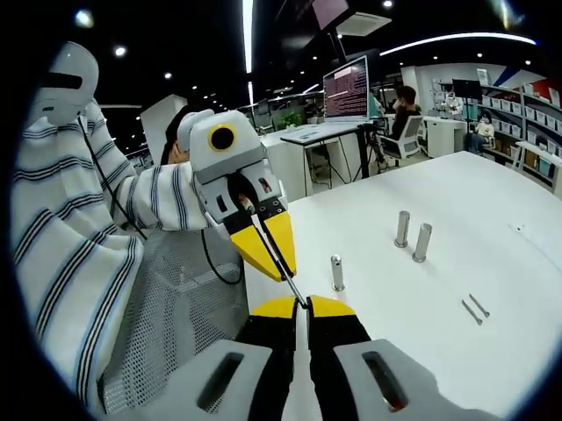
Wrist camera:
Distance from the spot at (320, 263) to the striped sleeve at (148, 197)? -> I get 30.5 cm.
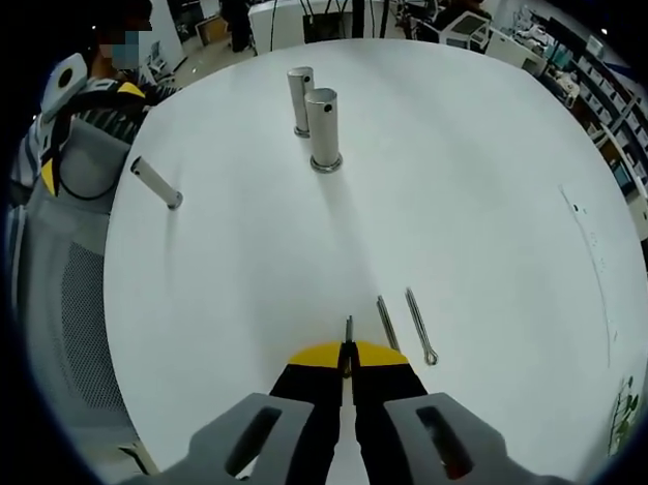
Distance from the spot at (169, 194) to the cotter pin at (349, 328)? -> I get 18.4 cm.
